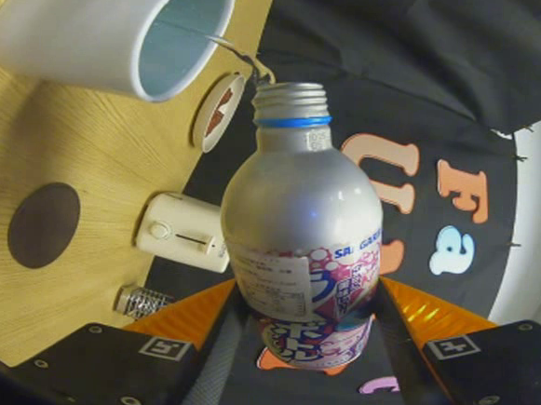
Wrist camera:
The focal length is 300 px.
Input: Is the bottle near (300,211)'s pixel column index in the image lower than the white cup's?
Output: no
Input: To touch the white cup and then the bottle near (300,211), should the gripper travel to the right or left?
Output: right
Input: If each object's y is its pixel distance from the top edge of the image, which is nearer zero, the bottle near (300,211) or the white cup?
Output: the white cup
